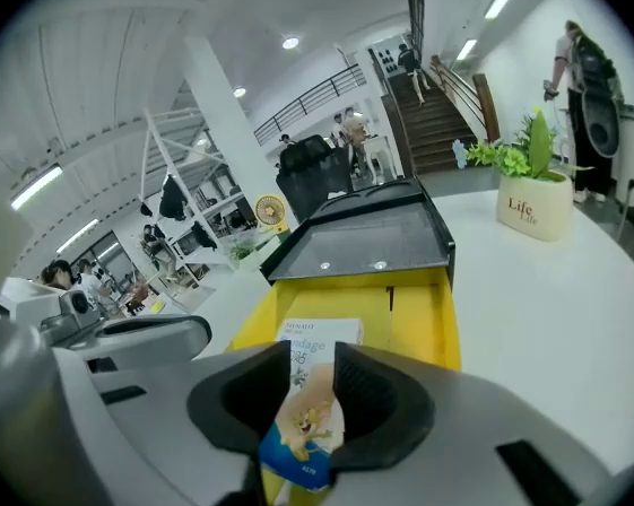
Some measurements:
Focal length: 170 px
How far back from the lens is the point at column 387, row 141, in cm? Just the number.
231.9

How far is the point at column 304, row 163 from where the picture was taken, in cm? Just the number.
107.5

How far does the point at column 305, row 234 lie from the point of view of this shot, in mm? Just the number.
289

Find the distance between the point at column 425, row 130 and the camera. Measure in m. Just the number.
2.483

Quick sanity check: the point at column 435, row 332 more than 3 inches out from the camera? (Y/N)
Y

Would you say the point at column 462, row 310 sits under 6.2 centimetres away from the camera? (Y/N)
N

